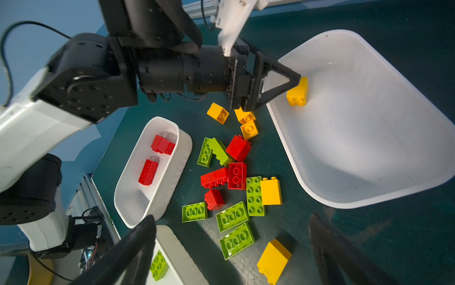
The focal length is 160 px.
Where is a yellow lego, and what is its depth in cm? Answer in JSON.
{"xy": [275, 257], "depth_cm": 23.3}
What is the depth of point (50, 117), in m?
0.173
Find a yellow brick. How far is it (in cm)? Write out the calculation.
Location: (217, 112)
Edge pixels: (210, 107), (226, 118)
Apparent size = sqrt((226 - 210)^2 + (118 - 107)^2) = 19 px
Physical size ≈ 4.8 cm
Depth = focal length * physical size / apparent size = 160 * 4.8 / 19 = 40.4 cm
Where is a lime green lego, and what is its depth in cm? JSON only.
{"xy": [239, 239], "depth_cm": 28.3}
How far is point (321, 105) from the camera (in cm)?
29.4
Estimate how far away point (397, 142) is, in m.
0.225
